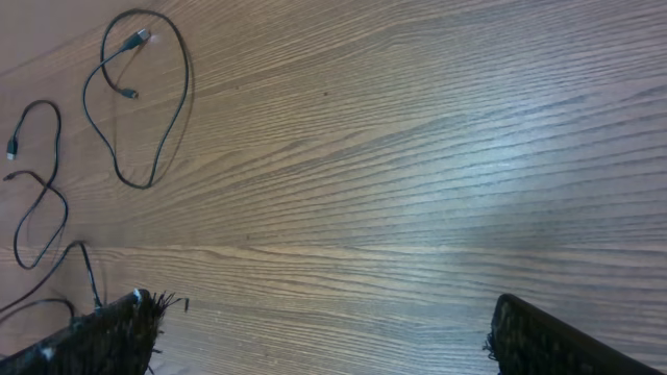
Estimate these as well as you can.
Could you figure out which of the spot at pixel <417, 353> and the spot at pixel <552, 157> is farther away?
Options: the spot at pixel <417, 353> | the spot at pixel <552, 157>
the spot at pixel <417, 353>

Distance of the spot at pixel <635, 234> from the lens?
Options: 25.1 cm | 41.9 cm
25.1 cm

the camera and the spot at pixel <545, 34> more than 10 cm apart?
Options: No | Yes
Yes

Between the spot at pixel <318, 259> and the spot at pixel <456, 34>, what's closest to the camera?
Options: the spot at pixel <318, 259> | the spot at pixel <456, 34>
the spot at pixel <456, 34>

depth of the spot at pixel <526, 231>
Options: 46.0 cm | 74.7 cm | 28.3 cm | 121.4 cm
28.3 cm

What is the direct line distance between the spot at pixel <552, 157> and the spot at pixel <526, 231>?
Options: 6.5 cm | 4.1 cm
6.5 cm

